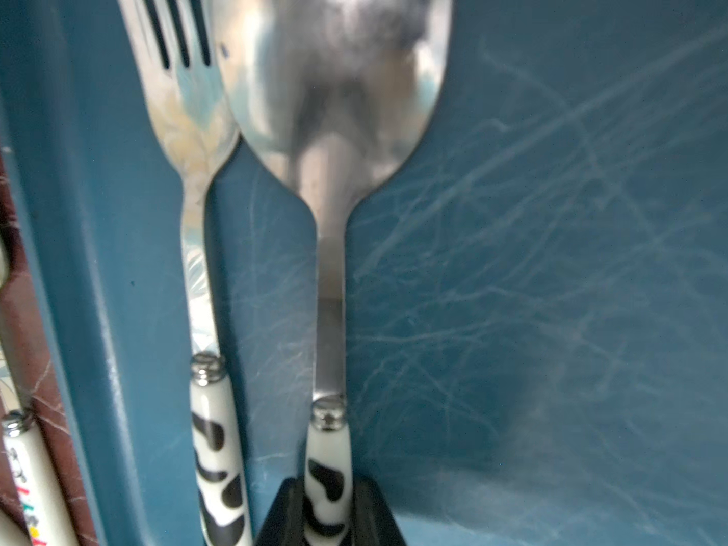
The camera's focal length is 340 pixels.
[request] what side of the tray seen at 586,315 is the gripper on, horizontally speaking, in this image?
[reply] Left.
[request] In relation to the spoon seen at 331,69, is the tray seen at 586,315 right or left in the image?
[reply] Right.
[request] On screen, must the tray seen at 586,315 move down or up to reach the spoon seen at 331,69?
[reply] Up.
